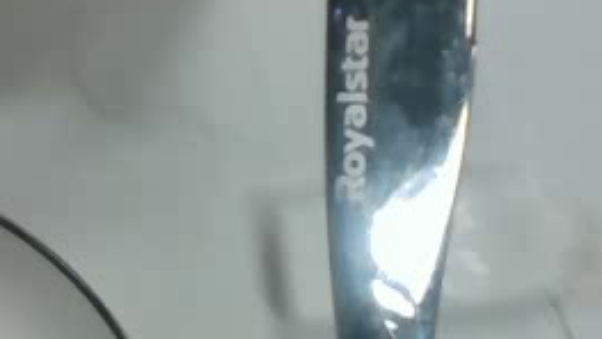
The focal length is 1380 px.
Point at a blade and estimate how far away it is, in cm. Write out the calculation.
Location: (399, 99)
Endpoints: (328, 118), (467, 120)
Size in pixels = √((467 − 328)² + (120 − 118)²) = 139 px
Physical size ≈ 1.7 cm
Depth = focal length × physical size / size in pixels = 1380 × 1.7 / 139 = 16.9 cm
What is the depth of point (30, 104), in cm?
38.5
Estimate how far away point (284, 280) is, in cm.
38.1
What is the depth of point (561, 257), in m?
0.377
